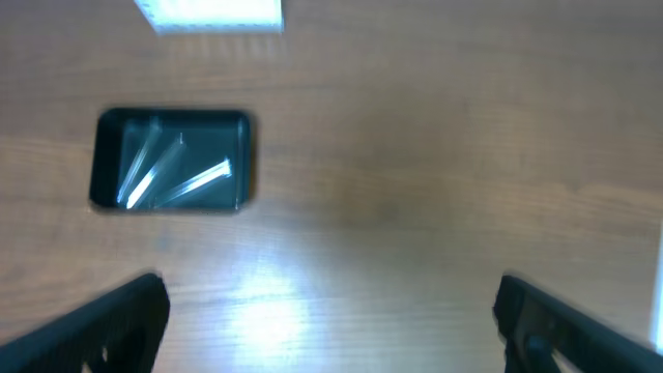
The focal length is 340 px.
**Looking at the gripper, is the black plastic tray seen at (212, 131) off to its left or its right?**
left

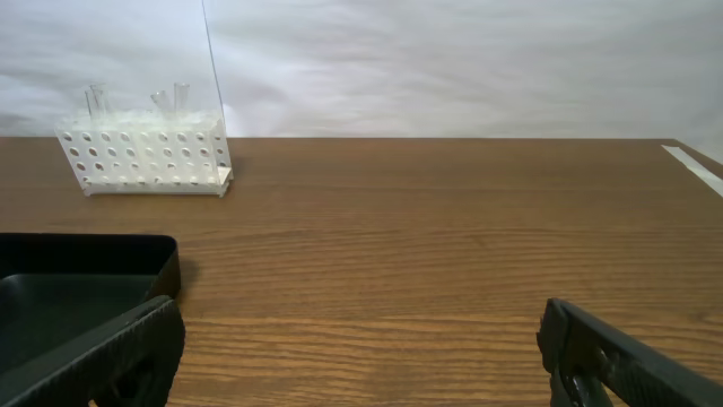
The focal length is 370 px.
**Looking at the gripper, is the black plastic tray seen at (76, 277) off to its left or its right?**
left

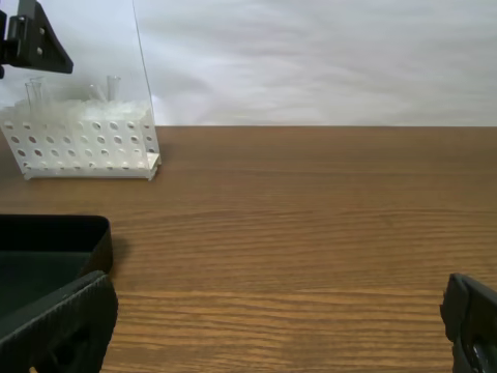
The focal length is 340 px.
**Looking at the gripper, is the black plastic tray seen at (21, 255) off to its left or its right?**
left

